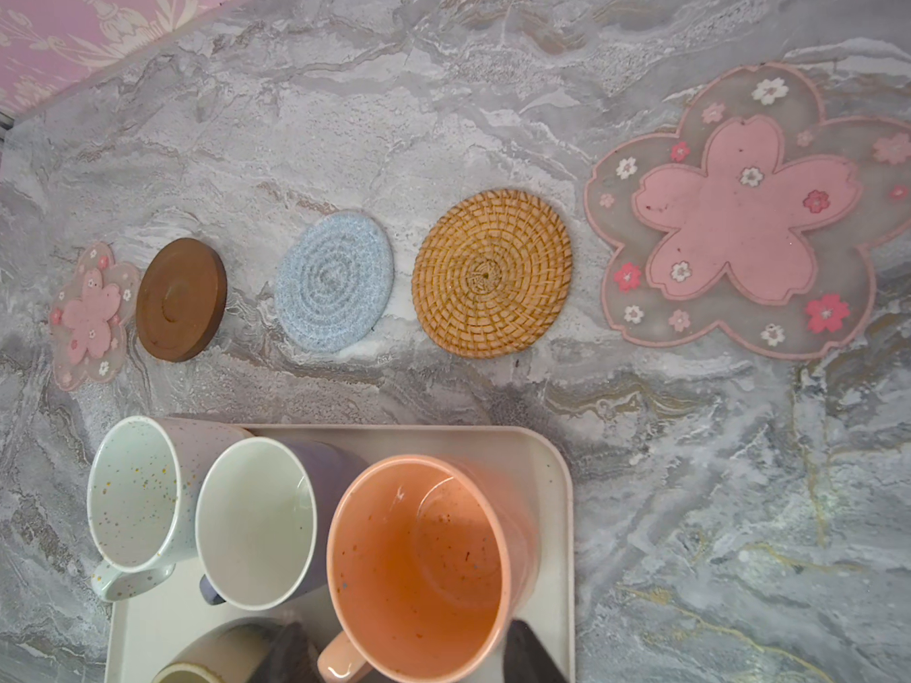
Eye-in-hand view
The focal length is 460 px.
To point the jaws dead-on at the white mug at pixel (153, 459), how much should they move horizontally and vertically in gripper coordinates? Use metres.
Left: 0.175 m / down: 0.102 m
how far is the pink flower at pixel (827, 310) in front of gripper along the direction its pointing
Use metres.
Around 0.150 m
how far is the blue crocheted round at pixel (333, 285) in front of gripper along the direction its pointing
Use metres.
Around 0.286 m
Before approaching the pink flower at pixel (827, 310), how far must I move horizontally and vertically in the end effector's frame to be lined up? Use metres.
Right: 0.210 m / up: 0.020 m
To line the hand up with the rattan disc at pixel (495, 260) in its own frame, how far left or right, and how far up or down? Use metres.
Right: 0.065 m / up: 0.024 m
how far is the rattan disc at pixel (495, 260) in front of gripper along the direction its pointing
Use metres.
Around 0.239 m
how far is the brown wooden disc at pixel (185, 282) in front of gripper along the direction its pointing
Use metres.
Around 0.359 m
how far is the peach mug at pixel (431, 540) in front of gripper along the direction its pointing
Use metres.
Around 0.151 m
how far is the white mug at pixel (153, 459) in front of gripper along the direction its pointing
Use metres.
Around 0.210 m
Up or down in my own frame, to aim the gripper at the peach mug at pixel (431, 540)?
Down
